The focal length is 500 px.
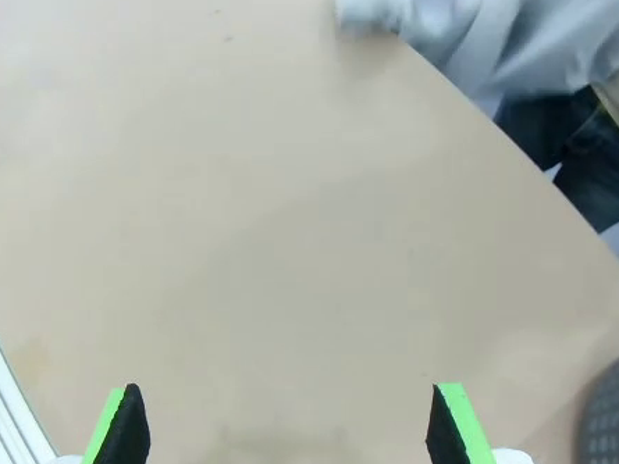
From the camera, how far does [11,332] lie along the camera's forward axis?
1.422 feet

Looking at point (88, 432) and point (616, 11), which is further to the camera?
point (616, 11)

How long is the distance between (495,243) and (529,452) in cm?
21.8

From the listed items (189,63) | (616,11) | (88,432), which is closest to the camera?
(88,432)

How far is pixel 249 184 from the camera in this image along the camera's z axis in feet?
1.710

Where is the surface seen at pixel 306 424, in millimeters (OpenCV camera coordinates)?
(-2, 169, 424)

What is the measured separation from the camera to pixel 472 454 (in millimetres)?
99

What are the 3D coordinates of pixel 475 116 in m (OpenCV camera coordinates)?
(0.201, -0.143, 0.585)

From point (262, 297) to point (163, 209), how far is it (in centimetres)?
13.9

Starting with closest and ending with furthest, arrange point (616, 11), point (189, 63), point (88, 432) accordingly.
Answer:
point (88, 432), point (616, 11), point (189, 63)

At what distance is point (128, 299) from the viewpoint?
459 millimetres

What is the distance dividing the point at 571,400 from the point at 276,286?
1.052 ft

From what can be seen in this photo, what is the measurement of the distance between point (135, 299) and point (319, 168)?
231 mm

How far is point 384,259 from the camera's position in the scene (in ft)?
1.626

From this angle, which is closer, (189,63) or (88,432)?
(88,432)

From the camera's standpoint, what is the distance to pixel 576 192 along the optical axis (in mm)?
794

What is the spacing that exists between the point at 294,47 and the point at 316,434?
452 mm

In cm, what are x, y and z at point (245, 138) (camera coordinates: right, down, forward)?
(-6.9, -10.3, 54.5)

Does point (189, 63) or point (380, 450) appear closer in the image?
point (380, 450)

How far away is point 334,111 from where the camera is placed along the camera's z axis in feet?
1.867

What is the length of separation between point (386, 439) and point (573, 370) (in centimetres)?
21.2

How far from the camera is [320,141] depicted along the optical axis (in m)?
0.550

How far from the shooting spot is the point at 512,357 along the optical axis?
1.514 ft
